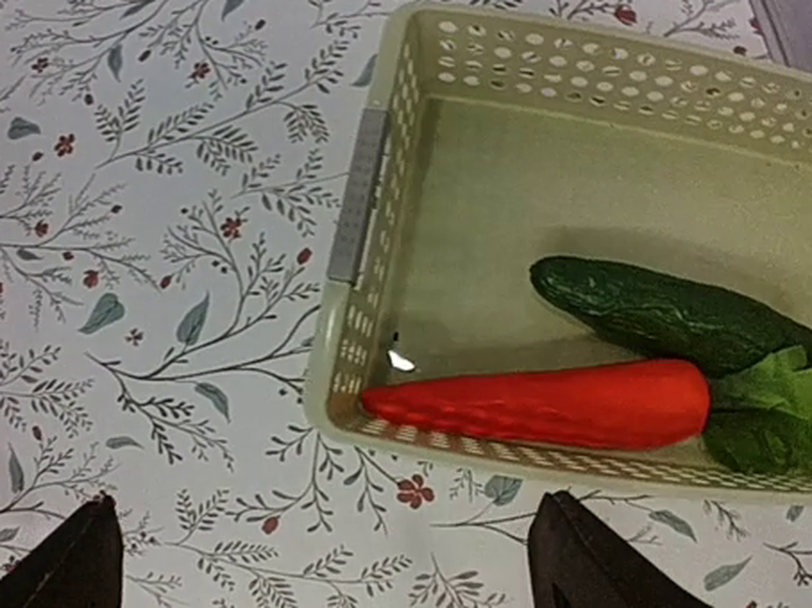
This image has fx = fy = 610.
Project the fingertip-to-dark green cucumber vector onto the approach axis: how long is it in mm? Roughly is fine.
157 mm.
